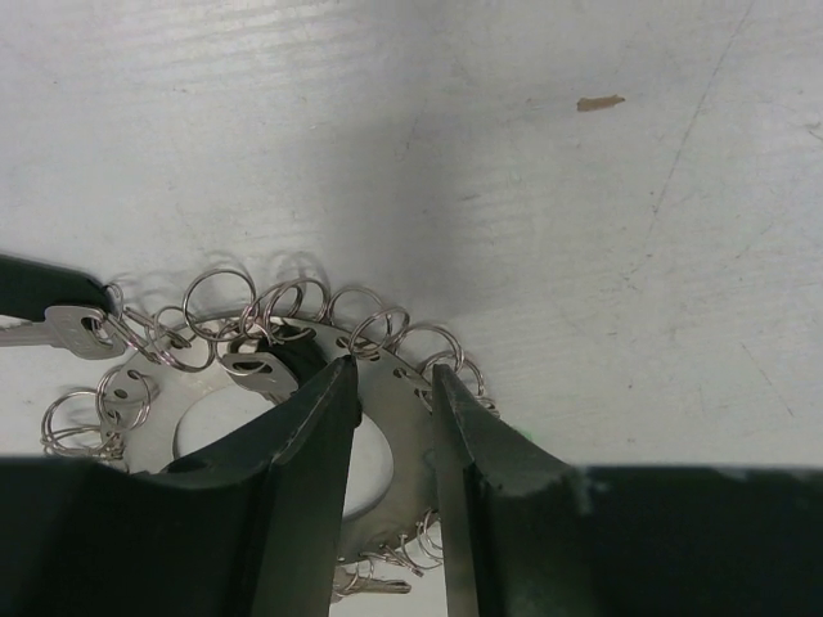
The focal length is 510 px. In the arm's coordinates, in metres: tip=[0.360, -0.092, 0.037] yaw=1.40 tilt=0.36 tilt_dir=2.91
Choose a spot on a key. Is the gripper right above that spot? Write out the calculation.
Key: at (70, 328)
Where the gripper would land: (393, 327)
Offset right in the image ≈ -0.107 m
Offset up in the image ≈ 0.002 m
Image right, in the arm's axes = (cos(yaw), sin(yaw)) = (cos(1.40), sin(1.40)) = (0.170, 0.985)
Image up, in the arm's axes = (-sin(yaw), cos(yaw)) = (-0.985, 0.170)
Move = offset right × image right + offset up × image up = -0.107 × (0.170, 0.985) + 0.002 × (-0.985, 0.170) = (-0.020, -0.105) m
New position = tip + move = (0.360, -0.092) + (-0.020, -0.105) = (0.340, -0.197) m
Distance to move = √((-0.020)² + (-0.105)²) = 0.107 m
Lined up (within 0.02 m)? 0.107 ≥ 0.02, so no
